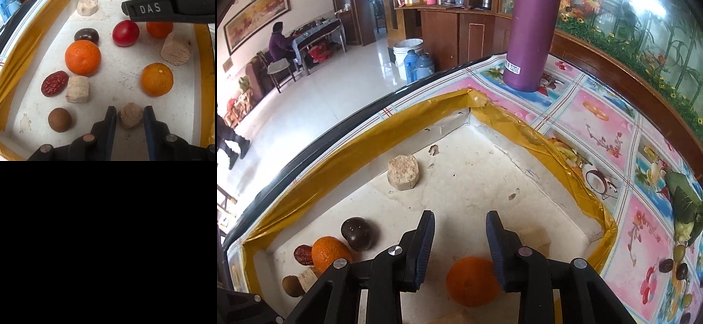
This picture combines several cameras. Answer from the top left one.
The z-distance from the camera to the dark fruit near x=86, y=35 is 15 centimeters.
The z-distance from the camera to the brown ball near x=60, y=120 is 10 centimeters.
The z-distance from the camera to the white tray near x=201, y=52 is 16 centimeters.
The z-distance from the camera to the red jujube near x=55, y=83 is 12 centimeters.
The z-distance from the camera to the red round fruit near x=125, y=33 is 15 centimeters.
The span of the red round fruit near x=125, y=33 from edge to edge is 3 centimeters.
